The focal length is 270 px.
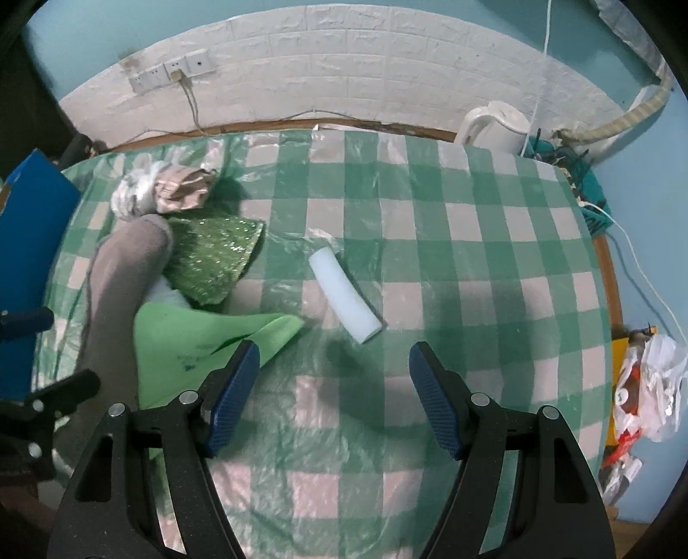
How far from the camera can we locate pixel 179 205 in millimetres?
173

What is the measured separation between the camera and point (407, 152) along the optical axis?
20.9cm

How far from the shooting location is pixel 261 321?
0.503 ft

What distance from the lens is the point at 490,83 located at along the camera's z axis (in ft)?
1.550

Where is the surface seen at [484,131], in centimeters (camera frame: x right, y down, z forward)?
(35.1, -33.9, 46.9)

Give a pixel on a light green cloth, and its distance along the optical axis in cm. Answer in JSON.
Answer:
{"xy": [193, 336], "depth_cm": 13.3}

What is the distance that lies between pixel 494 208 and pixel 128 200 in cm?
31.8

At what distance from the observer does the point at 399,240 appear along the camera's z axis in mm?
199

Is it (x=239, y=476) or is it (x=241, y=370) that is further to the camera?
(x=239, y=476)

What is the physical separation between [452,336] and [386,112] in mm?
724

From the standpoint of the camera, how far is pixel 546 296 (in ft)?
0.555

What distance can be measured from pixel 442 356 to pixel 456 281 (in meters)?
0.057

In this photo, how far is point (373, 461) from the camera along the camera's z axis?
14.4 cm

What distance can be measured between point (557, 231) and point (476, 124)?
0.422 m

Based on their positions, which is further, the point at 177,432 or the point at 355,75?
the point at 355,75

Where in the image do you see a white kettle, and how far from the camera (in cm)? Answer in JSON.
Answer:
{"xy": [494, 125], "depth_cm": 44.0}

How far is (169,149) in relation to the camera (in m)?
0.219

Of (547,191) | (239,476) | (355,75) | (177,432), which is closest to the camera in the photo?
(177,432)

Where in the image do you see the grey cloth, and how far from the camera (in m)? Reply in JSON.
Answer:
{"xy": [120, 275], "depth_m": 0.135}

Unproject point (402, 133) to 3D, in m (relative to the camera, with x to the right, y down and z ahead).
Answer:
(0.218, -0.452, 0.718)
